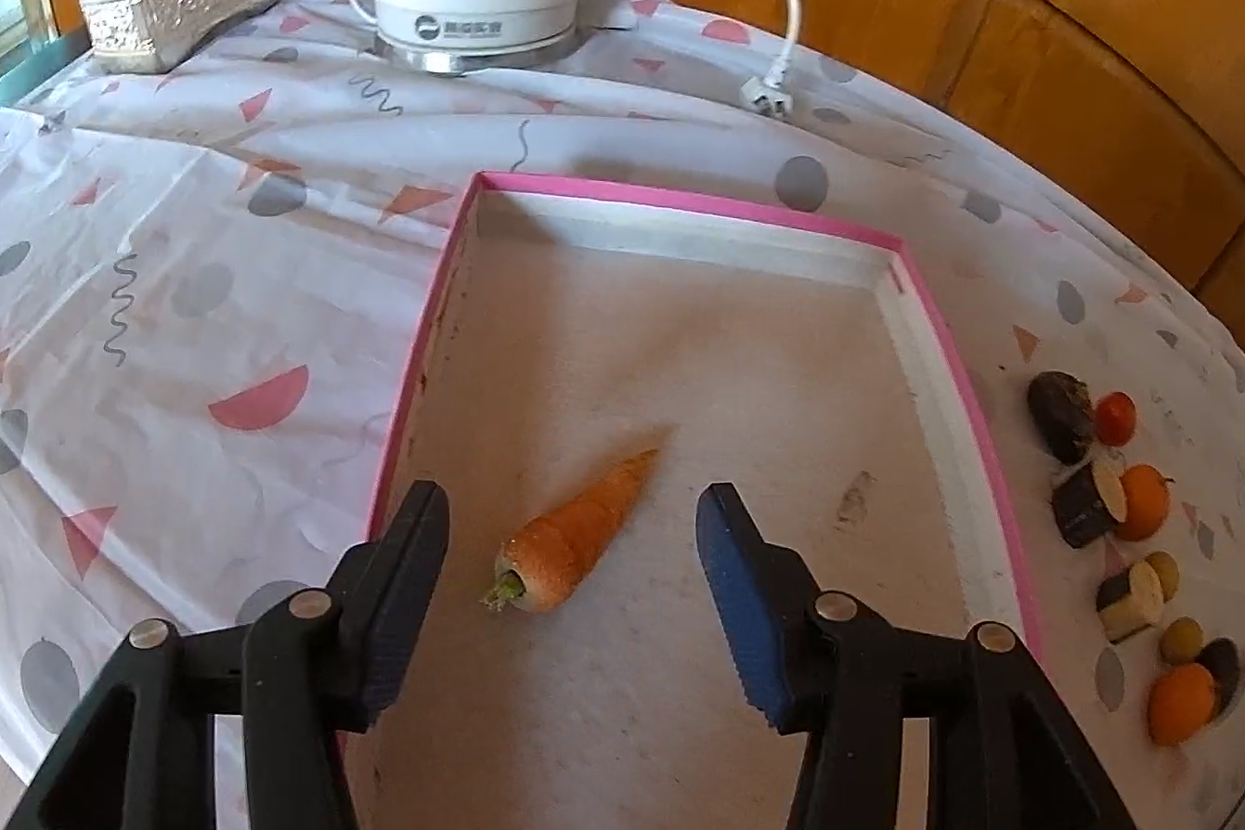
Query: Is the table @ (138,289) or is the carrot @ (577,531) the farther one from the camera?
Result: The table
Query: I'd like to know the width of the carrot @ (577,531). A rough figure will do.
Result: 2 centimeters
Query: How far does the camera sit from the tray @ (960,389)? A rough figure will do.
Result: 17 centimeters
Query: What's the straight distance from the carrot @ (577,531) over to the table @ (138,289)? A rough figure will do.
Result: 21 centimeters
